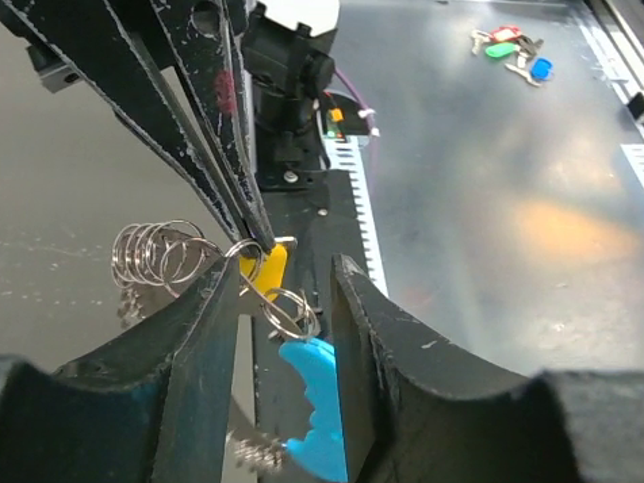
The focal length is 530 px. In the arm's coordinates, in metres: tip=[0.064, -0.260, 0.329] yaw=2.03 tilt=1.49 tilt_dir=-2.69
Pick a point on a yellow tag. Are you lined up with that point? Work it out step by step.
Yellow tag: at (269, 278)
Where the gripper would land if it went straight down: (245, 464)
Error right in the image ≈ -0.001 m
Error up in the image ≈ 0.017 m
Image right, in the arm's axes = (cos(yaw), sin(yaw)) = (cos(2.03), sin(2.03)) = (-0.443, 0.896)
Image up, in the arm's axes = (-sin(yaw), cos(yaw)) = (-0.896, -0.443)
Move = error right · image right + error up · image up = -0.001 · (-0.443, 0.896) + 0.017 · (-0.896, -0.443) = (-0.015, -0.008) m
Target = tip + move = (0.064, -0.260) + (-0.015, -0.008) = (0.049, -0.268) m
Length of the move = √((-0.015)² + (-0.008)²) = 0.017 m
Lined up (within 0.02 m)? 0.017 < 0.02, so yes
